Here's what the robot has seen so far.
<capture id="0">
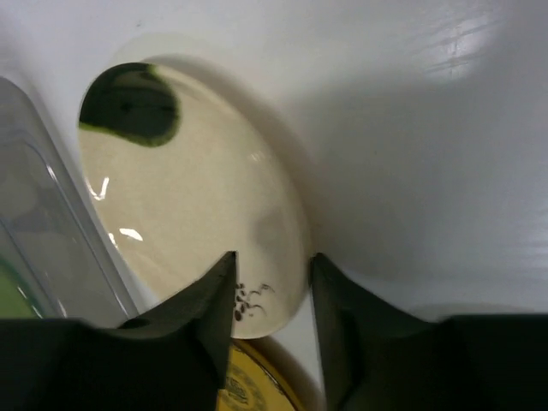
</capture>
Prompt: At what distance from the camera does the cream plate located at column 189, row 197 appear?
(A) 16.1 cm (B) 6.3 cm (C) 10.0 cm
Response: A

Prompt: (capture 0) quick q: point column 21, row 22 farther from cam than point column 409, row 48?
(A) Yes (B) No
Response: A

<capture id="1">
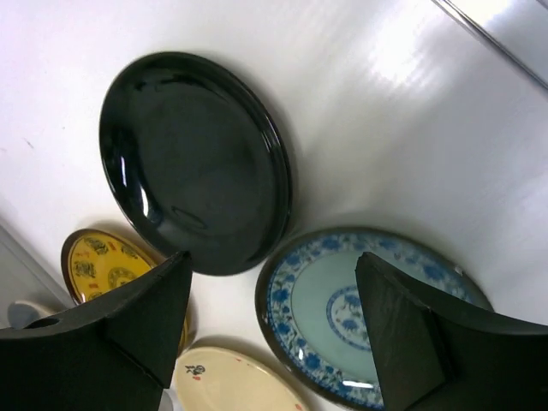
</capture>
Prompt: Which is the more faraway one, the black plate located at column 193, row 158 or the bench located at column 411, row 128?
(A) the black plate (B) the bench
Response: A

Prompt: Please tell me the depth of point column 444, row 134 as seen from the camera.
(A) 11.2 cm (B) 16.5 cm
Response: B

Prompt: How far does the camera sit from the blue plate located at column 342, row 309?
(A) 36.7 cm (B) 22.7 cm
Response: B

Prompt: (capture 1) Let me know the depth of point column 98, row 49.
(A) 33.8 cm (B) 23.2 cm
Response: B

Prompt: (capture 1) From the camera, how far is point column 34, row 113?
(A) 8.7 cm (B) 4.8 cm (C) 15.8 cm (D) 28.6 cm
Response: D

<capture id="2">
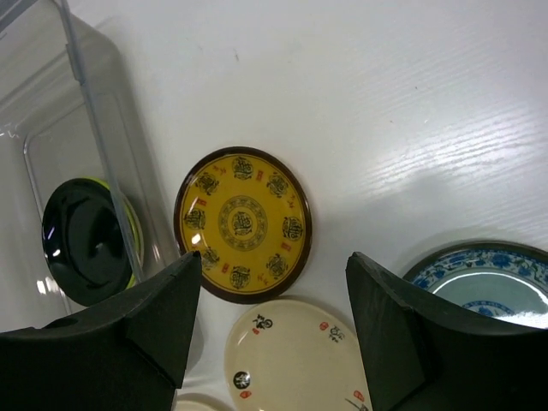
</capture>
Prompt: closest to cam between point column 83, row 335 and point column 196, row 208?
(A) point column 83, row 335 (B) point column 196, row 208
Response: A

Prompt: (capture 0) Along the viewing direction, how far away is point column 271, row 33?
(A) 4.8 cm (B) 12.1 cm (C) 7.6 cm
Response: B

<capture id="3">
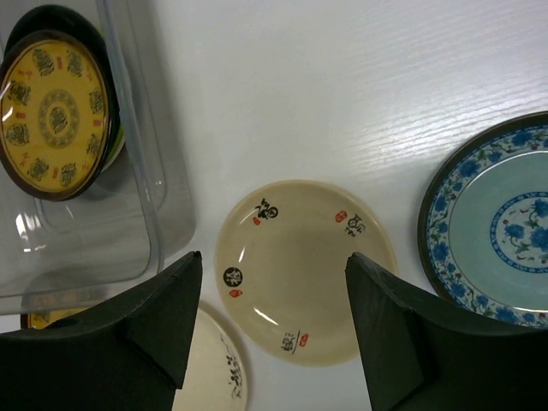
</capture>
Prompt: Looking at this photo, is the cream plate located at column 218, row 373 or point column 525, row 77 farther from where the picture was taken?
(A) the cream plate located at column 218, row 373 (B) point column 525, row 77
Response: A

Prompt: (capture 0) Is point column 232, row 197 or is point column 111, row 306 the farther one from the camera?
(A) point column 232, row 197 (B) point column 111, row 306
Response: B

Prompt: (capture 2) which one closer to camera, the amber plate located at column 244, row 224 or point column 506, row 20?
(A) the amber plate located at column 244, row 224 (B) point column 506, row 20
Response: B

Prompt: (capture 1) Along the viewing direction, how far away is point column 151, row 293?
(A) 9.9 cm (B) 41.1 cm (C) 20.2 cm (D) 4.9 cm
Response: A

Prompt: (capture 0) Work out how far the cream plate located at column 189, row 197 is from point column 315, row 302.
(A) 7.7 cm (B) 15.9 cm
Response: A

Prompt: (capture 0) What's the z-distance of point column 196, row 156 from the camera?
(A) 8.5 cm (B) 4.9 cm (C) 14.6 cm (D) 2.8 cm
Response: C

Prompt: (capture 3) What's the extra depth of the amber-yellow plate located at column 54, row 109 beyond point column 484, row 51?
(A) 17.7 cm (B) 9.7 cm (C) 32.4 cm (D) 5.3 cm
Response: B

